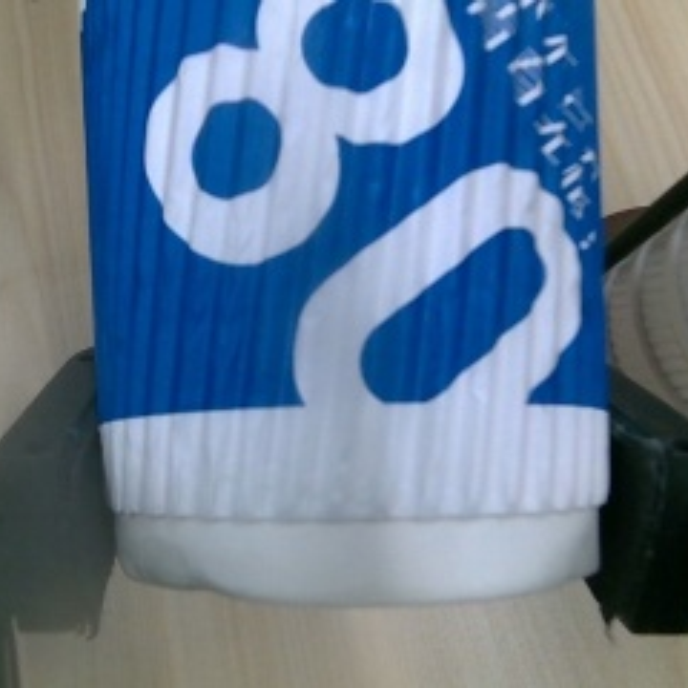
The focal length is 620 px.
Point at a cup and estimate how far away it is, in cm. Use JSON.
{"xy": [345, 207], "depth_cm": 6.2}
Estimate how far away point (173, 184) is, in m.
0.066
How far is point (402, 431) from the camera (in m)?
0.062
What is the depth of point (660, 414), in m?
0.076
